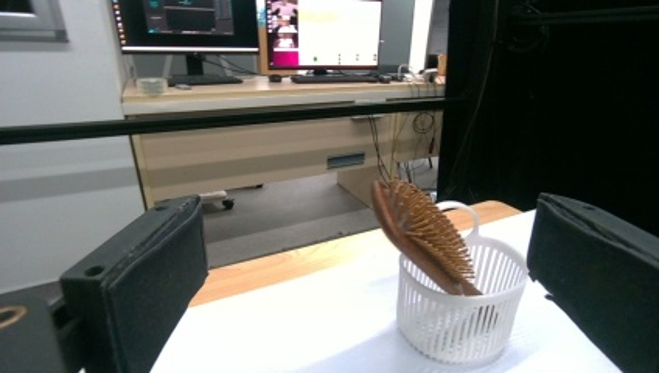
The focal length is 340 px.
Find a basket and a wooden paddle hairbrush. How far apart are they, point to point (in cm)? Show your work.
Basket: at (456, 327), depth ≈ 32.1 cm
Wooden paddle hairbrush: at (417, 227), depth ≈ 27.3 cm
Gap across the image ≈ 11.3 cm
Depth gap = 32.1 − 27.3 = 4.8 cm
Total distance = √(gap across the image² + depth gap²) = √(11.3² + 4.8²) = 12.3 cm
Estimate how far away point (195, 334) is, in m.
0.37
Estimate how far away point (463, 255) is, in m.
0.30
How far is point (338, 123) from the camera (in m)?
1.57
